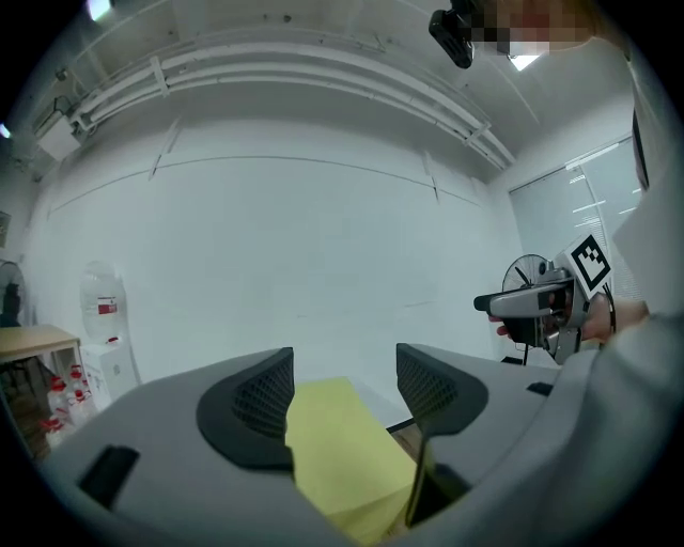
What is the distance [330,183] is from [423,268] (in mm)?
963

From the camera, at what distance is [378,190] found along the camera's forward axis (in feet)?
3.90

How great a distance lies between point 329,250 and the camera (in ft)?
3.30

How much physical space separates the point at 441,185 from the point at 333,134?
1217 mm

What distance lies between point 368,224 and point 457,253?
3.221 feet

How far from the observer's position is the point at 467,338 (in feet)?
4.20

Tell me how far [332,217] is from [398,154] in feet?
3.44

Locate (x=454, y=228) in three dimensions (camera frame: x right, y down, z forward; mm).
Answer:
(1116, -438, 1412)

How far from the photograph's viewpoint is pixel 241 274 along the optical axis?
83.4 centimetres

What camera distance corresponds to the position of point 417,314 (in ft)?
3.69

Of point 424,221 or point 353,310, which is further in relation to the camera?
point 424,221

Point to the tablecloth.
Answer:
(343,450)

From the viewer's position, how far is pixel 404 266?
115.3cm

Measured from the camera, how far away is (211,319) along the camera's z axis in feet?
2.44

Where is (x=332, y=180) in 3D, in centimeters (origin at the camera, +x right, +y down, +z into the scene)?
(-7.9, -66.8, 108.2)

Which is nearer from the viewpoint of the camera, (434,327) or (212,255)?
(212,255)

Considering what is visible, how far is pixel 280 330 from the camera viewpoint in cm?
85.3

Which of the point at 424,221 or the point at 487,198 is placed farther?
the point at 487,198
